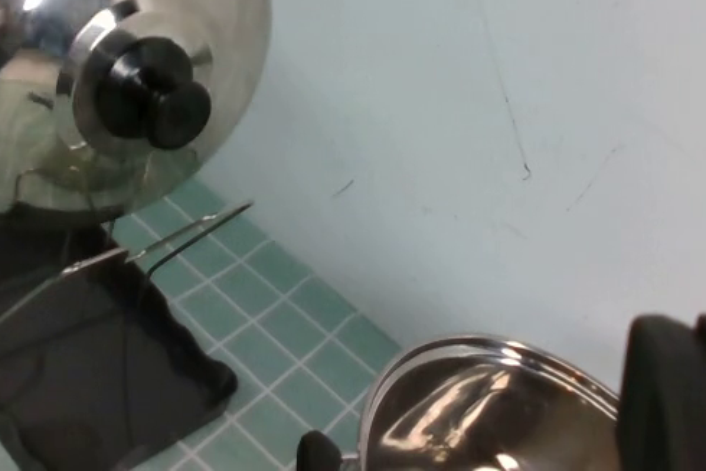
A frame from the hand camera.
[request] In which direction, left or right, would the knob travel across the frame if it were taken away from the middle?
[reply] left
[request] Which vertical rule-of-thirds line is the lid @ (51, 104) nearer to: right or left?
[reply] left
